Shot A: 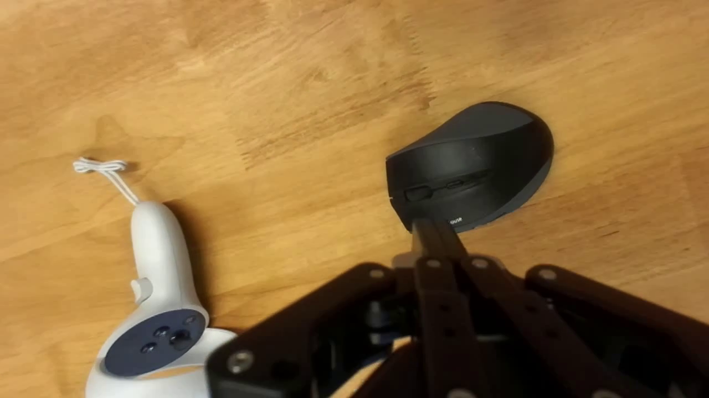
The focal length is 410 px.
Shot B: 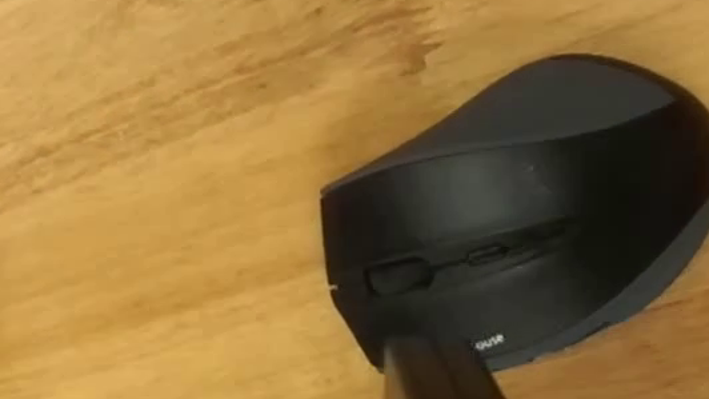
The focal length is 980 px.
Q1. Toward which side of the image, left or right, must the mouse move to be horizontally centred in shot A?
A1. left

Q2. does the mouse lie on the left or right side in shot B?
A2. right

